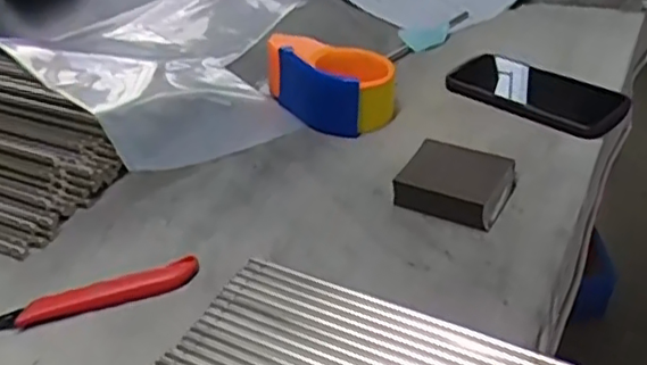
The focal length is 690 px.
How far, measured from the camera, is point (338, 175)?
58.6cm

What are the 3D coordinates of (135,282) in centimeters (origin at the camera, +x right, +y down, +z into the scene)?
(-13.0, 7.0, 48.0)

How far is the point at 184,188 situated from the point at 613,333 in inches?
46.41

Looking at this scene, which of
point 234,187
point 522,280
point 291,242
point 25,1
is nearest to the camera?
point 522,280

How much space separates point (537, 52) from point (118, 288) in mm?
609

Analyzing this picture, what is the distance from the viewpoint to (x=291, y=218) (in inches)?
21.46

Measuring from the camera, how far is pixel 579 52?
2.701 ft

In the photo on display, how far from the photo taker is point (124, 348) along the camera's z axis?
1.439ft

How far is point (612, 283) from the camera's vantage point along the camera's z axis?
1291 millimetres

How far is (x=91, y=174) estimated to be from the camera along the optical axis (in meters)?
0.571

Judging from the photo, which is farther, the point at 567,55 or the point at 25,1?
the point at 25,1

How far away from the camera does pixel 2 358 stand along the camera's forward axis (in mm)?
435

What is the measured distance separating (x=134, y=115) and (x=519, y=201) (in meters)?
0.340

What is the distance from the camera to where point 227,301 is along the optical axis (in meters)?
0.467

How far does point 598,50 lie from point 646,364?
2.931 feet

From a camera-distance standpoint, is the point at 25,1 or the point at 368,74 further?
the point at 25,1

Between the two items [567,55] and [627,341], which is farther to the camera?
[627,341]

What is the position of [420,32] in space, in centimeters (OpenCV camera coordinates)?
(11.1, -17.2, 79.5)

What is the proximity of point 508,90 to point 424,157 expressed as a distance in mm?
202

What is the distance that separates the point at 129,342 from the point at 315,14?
544mm

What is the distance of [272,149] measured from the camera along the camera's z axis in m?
0.632

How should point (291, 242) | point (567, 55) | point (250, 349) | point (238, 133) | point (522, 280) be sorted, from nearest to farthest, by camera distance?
point (250, 349) → point (522, 280) → point (291, 242) → point (238, 133) → point (567, 55)

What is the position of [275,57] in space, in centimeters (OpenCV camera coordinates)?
(-4.7, -12.2, 67.6)
